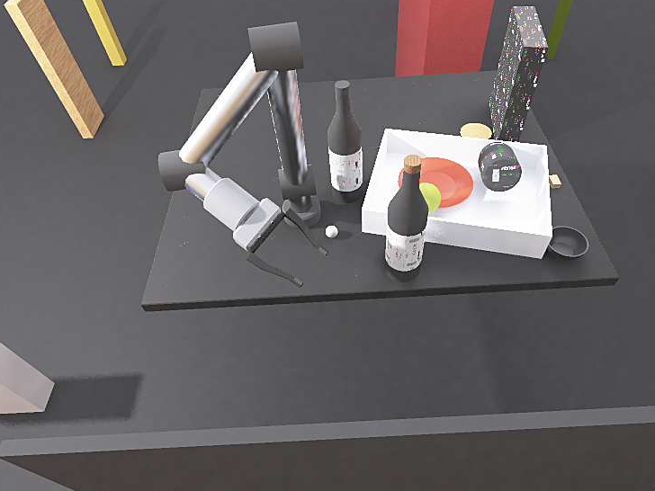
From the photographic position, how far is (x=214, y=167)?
1.245m

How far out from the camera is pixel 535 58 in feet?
3.331

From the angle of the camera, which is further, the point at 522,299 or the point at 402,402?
the point at 522,299

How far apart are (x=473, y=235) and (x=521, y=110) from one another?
1.266 feet

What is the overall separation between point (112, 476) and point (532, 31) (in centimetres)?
121.1

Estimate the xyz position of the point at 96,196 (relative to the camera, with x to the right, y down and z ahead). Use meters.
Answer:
(-1.264, -0.269, 2.519)

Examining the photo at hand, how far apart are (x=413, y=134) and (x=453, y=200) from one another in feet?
0.707

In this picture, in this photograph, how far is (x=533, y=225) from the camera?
1.033m

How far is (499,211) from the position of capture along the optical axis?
1066 mm

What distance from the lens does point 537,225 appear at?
103.0 centimetres

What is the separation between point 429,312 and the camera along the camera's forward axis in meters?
1.906

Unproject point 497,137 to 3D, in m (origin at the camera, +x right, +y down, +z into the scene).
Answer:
(0.458, -0.293, 1.212)

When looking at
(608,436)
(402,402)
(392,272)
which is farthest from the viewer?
(402,402)

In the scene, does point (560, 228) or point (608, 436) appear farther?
point (560, 228)

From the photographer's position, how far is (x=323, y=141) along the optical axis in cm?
128.6

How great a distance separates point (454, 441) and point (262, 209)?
18.58 inches

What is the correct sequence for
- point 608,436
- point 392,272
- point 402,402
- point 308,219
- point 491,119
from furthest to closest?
point 402,402 > point 491,119 > point 308,219 > point 392,272 > point 608,436

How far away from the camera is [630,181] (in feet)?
7.601

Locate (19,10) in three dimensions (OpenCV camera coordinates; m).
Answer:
(-1.513, -1.157, 2.278)

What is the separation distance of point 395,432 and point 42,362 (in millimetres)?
1844

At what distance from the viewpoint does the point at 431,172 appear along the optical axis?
1.165m

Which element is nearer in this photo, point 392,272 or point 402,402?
point 392,272

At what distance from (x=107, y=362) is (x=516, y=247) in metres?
1.654
